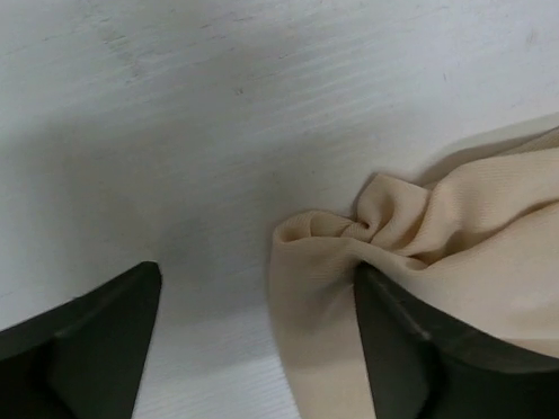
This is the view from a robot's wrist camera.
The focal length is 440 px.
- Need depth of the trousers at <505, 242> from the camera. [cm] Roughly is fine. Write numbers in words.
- Fifteen centimetres.
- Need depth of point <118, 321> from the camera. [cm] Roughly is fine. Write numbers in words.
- Eleven centimetres.
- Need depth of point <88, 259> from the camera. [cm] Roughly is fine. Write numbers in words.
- Fifteen centimetres.
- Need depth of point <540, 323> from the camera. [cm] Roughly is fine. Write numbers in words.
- Seventeen centimetres.
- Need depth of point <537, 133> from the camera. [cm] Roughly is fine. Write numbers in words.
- Sixteen centimetres.
